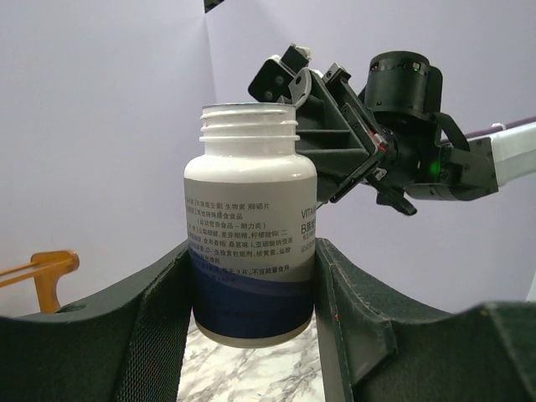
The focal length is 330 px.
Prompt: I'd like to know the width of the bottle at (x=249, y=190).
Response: 0.046 m.

